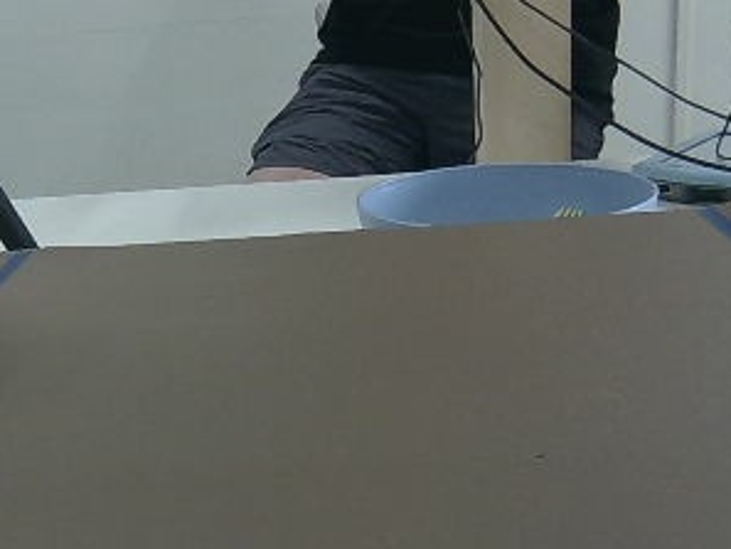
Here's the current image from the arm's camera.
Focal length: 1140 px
<question>Is point (567, 92) nearer to the point the photo was taken from than point (50, 464)?</question>
<answer>no</answer>
<question>the depth at point (513, 326)?</question>
<answer>501 millimeters</answer>
<question>Looking at this photo, what's the depth of point (717, 503)?</question>
<answer>339 millimeters</answer>
<question>What's farther from the viewpoint: point (47, 1) or point (668, 400)?</question>
<answer>point (47, 1)</answer>
<question>Does point (552, 1) fall at a range of less than 500 millimeters from the camera?</question>
<answer>no</answer>
